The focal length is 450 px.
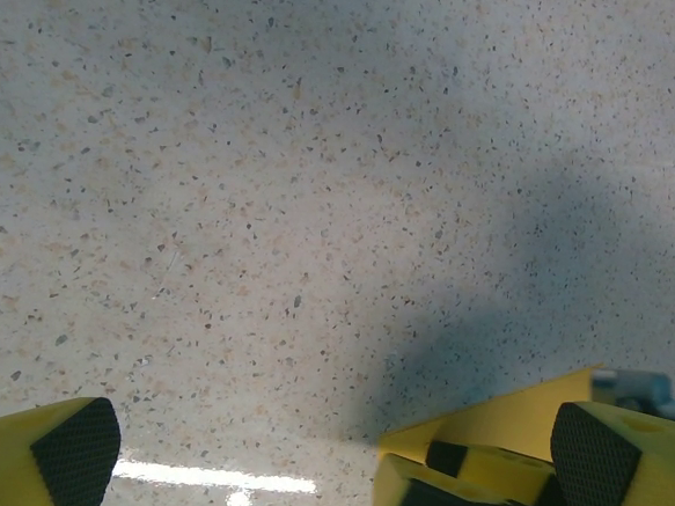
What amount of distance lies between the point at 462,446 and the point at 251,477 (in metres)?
0.116

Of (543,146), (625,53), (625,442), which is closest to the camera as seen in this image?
(625,442)

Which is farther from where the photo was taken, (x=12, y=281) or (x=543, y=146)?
(x=543, y=146)

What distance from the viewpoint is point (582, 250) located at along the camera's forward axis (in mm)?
297

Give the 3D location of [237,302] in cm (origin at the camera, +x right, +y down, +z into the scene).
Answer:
(-4.3, 2.1, 19.4)

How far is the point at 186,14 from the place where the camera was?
171 mm

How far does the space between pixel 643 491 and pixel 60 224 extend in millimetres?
179

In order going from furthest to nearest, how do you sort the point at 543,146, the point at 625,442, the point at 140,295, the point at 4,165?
1. the point at 543,146
2. the point at 140,295
3. the point at 4,165
4. the point at 625,442

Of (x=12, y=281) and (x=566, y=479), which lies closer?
(x=566, y=479)

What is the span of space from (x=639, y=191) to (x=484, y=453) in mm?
215

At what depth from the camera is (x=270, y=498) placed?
0.213 metres

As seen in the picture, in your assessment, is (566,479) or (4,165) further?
(4,165)

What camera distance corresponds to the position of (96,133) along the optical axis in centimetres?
16.2

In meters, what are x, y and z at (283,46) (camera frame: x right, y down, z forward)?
(-0.023, -0.087, 0.190)

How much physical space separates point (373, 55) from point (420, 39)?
29 millimetres

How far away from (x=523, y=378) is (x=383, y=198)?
0.512ft

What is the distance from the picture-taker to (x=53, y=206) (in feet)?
0.519

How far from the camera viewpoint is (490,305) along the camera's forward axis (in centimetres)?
26.4

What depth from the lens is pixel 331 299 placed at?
215mm

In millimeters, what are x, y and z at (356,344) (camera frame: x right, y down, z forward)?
(9, 45, 225)

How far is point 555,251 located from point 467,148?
97 millimetres

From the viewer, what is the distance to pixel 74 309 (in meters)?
0.165

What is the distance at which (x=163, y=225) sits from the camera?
176mm
